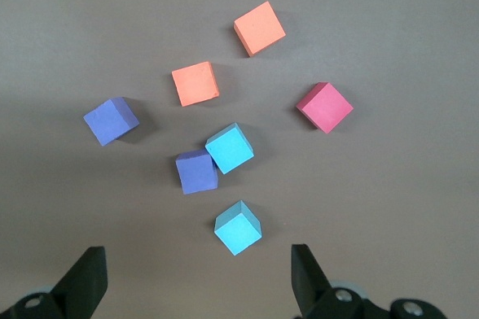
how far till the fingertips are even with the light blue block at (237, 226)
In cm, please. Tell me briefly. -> Something like 36.9 centimeters.
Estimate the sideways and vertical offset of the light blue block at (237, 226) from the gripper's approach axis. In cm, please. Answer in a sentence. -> To line the gripper up with the light blue block at (237, 226) in its own frame, it should move 4.4 centimeters to the right and 14.4 centimeters down.
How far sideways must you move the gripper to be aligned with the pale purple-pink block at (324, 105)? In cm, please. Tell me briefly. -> About 18.0 centimeters to the right, I think.
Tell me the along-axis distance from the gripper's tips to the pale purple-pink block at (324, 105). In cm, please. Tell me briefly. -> Approx. 34.6 centimeters.
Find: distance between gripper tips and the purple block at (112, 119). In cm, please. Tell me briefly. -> About 40.3 centimeters.
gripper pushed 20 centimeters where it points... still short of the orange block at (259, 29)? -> Yes.
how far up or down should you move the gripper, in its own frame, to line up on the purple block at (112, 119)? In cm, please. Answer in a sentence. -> For the arm to point straight at the purple block at (112, 119), its up/down shift in gripper coordinates is 4.4 centimeters up.
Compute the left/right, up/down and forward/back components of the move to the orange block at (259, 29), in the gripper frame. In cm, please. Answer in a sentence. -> In the end effector's own frame, reaching the orange block at (259, 29) takes a move of 7.5 centimeters to the right, 18.3 centimeters up and 34.4 centimeters forward.
